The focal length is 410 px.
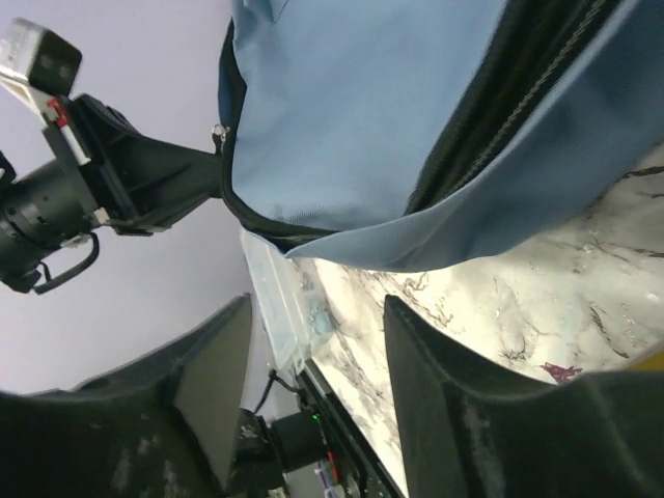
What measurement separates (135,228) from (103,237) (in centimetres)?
35.9

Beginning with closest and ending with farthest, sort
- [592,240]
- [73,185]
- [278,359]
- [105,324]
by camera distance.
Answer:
[592,240], [73,185], [278,359], [105,324]

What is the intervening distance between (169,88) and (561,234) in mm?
554

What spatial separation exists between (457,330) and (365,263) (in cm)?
11.4

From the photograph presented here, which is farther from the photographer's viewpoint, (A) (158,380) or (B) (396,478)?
(B) (396,478)

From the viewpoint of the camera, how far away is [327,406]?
18.90 inches

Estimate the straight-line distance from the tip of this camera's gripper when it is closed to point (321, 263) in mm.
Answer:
274

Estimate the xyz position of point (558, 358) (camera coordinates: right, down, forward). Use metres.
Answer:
(0.098, 0.047, 0.176)

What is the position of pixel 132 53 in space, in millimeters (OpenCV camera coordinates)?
(-266, -260, 527)

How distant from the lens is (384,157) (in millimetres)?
178

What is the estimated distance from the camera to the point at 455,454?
0.063 metres

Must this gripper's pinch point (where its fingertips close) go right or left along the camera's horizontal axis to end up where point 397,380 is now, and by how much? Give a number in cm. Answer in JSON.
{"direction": "right", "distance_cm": 2.5}

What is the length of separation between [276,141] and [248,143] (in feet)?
0.104

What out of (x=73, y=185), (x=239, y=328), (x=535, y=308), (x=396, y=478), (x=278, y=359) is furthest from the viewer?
(x=278, y=359)

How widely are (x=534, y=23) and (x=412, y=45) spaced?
0.251ft

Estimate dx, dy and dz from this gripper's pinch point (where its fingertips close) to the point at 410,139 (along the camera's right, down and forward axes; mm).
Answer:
(37, -66, 18)

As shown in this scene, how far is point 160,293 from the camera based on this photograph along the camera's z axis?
657 millimetres

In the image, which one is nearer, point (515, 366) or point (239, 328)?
point (239, 328)

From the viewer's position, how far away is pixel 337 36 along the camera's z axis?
221 millimetres

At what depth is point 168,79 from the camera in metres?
0.554

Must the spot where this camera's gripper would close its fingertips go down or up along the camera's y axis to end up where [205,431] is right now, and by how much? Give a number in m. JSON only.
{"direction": "down", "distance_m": 0.022}

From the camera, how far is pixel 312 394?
51.4cm

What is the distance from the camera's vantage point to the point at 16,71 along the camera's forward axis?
275 mm

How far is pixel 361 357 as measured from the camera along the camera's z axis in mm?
376

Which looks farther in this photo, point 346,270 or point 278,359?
point 278,359

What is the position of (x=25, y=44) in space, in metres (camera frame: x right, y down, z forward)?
(-0.211, -0.142, 0.274)

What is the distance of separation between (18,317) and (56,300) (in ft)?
0.179
